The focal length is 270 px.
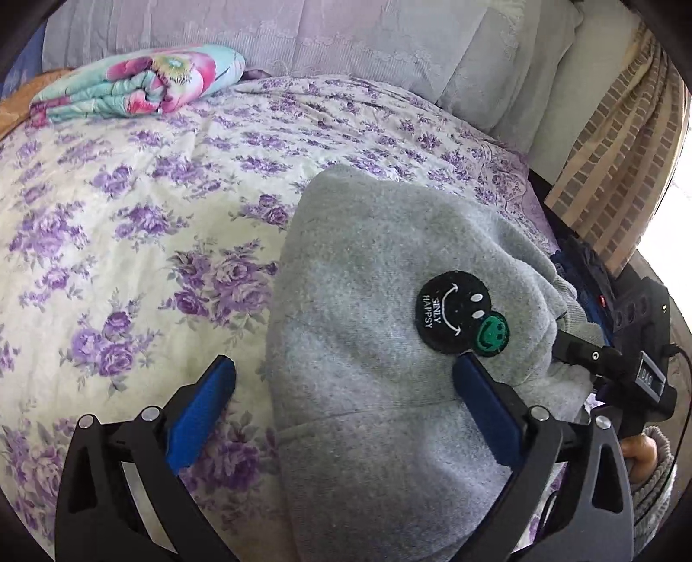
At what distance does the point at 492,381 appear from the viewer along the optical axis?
0.081m

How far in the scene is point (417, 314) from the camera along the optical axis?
10.5 centimetres

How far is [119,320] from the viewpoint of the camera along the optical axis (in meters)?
0.101

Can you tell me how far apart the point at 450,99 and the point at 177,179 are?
80.2 cm

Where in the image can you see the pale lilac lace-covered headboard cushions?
(303, 35)

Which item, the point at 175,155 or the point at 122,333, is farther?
the point at 175,155

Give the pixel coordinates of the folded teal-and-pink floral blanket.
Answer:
(134, 88)

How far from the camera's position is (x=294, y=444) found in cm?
7.5

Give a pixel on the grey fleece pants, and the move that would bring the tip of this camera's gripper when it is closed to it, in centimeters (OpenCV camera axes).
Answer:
[388, 345], offset (1.7, -1.2, -3.5)

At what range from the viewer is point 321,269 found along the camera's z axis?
10.9cm

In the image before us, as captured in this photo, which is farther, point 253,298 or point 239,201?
point 239,201

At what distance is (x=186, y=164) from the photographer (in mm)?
220

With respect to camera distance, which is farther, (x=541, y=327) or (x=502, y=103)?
(x=502, y=103)

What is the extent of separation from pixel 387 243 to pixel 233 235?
0.113 m

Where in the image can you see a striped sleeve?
(661, 484)

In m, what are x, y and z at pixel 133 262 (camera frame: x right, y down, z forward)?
(-0.129, -0.013, 0.126)

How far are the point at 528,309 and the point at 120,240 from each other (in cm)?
24.4

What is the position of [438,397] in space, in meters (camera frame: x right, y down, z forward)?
(0.036, 0.043, 0.090)

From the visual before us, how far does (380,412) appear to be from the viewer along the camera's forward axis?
0.080 m

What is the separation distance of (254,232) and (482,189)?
63.7 cm

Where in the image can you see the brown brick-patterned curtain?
(613, 163)

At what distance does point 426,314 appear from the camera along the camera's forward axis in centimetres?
10.4
